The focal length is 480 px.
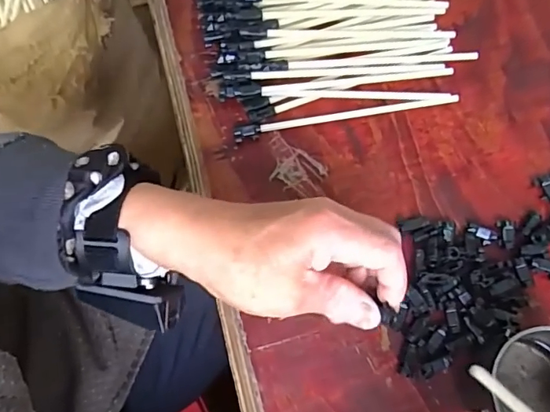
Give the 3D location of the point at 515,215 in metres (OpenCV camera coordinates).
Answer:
(0.199, 0.007, 0.399)

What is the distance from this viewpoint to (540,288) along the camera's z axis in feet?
1.228

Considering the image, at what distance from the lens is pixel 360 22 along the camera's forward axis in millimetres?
442

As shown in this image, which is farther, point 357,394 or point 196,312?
point 196,312

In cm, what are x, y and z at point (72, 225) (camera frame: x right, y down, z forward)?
(-11.5, 1.1, 27.3)

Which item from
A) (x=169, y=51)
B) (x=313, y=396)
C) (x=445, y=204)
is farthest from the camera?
(x=169, y=51)

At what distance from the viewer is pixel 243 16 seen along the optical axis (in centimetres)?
41.3

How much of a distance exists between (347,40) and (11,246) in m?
0.322

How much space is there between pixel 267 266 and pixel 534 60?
0.354m

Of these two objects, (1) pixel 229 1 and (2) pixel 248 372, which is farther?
(1) pixel 229 1

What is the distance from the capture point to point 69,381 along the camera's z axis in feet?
1.207

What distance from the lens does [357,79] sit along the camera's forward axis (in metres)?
0.432

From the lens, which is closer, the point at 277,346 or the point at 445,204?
the point at 277,346

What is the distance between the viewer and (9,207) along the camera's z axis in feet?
0.909

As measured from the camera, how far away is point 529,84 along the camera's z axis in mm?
444

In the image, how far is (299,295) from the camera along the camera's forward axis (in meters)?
0.267

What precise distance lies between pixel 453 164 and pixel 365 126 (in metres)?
0.082

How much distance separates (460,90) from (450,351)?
0.232m

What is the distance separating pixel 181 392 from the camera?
0.496 meters

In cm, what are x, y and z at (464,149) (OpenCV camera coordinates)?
(16.5, -4.9, 42.0)

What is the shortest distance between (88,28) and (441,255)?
17.10 inches

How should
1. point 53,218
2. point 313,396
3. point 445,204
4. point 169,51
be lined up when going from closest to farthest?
point 53,218, point 313,396, point 445,204, point 169,51

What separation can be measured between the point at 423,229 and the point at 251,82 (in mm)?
190
